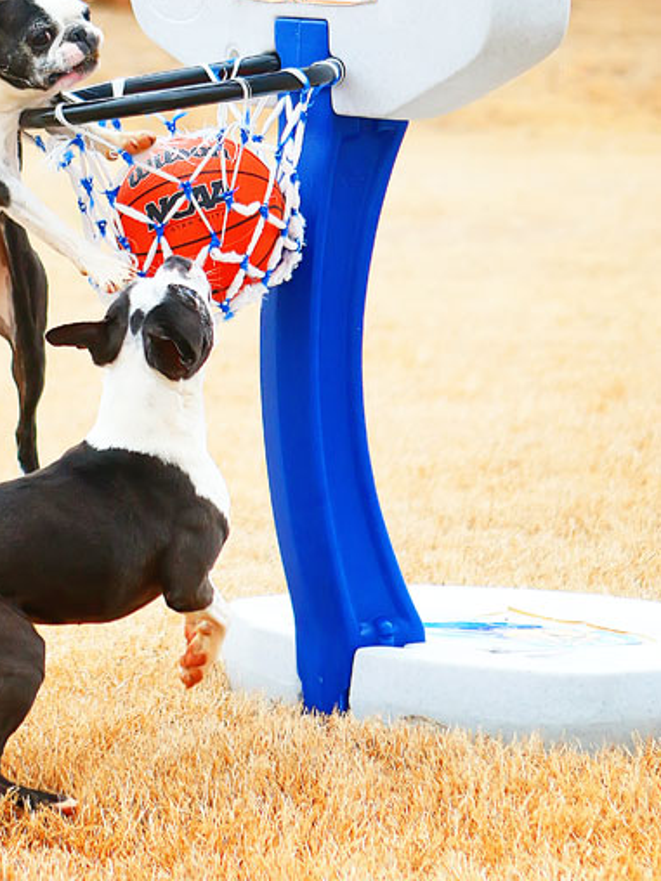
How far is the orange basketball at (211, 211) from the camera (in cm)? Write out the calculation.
Edges: (116, 209), (286, 209)
True span ≈ 26.1 cm
Span in pixels = 286 - 116 = 170 px
Focal length ≈ 3580 px
Depth = focal length × true span / span in pixels = 3580 × 26.1 / 170 = 549.6 cm
